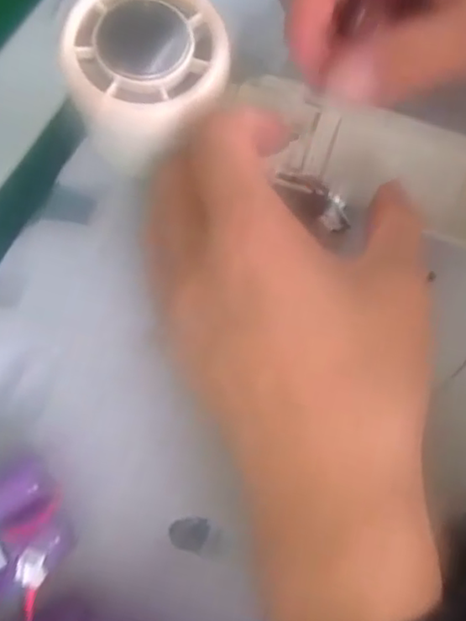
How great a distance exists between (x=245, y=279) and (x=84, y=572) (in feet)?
0.372

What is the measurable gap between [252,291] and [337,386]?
3.4cm

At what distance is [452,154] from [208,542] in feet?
0.552

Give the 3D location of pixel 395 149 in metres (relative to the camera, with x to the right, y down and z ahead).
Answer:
(0.063, -0.063, 0.231)

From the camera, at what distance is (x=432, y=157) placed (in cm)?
23.2

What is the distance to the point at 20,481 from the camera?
0.215 metres

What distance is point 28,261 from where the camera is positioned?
0.248 metres

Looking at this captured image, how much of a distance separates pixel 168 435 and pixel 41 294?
74 mm

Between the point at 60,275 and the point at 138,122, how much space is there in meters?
0.072

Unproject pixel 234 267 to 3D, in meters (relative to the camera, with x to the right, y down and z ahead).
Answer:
(0.001, -0.012, 0.169)

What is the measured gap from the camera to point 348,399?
0.159m

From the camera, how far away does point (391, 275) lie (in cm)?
18.2

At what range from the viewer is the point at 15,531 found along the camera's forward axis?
205 mm

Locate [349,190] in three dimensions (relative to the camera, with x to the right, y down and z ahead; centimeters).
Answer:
(4.5, -4.6, 22.6)

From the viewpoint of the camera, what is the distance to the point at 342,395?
0.524 feet

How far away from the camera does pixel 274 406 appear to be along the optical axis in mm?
162

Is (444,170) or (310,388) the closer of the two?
(310,388)

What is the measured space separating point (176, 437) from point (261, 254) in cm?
8.7

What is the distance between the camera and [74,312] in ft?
0.782
